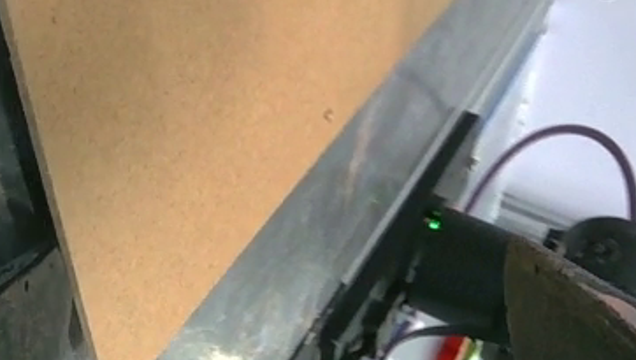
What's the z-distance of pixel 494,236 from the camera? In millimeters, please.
419
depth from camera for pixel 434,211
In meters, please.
0.429
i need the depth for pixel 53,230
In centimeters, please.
15.3
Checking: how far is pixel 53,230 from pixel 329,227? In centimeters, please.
17.5
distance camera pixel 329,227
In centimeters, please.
31.8
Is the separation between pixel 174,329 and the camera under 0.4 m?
yes
